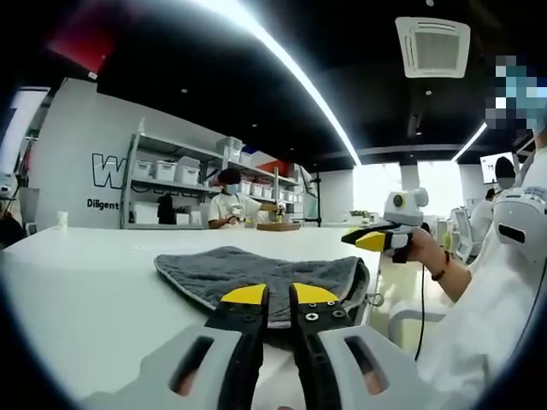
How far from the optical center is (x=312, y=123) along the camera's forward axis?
3.493m

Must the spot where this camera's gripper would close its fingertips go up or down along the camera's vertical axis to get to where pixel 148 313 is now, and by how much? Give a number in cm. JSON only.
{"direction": "down", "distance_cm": 9.2}

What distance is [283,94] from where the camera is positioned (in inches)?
102.57

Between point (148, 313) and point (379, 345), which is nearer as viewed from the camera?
point (379, 345)

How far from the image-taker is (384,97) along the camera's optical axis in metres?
2.536

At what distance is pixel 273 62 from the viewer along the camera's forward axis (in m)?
1.914

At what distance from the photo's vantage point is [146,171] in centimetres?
159.5

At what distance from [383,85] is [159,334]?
3659 mm

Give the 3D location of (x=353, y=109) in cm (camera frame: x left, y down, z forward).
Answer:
(-151.2, -189.9, 300.2)

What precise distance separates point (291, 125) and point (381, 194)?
3201 mm

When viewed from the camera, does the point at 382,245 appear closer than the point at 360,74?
Yes

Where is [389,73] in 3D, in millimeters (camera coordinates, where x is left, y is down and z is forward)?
(-1835, -2153, 1932)

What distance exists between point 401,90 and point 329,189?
350.4 cm

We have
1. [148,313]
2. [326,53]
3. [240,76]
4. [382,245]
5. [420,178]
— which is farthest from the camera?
[420,178]

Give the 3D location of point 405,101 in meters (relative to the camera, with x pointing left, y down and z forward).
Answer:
(-2.590, -2.104, 2.502)

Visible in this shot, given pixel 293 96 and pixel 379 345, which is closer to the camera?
pixel 379 345

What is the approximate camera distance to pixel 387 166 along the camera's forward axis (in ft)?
14.925

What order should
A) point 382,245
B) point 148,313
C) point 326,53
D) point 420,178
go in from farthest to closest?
1. point 420,178
2. point 326,53
3. point 382,245
4. point 148,313

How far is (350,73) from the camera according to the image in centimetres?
208.5

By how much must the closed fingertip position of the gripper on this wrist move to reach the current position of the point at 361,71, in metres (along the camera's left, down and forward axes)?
(-1.325, -2.143, 1.887)

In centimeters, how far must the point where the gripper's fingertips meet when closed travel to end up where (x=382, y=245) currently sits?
21.3

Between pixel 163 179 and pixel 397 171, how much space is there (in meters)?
5.543

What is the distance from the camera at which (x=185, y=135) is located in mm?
2806

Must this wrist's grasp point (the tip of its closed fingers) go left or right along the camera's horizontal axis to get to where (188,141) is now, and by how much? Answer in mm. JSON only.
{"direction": "left", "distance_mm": 1608}

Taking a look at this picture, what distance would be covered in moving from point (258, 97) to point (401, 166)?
14.517ft

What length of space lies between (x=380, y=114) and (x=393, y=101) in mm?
500

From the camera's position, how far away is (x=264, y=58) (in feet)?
5.953
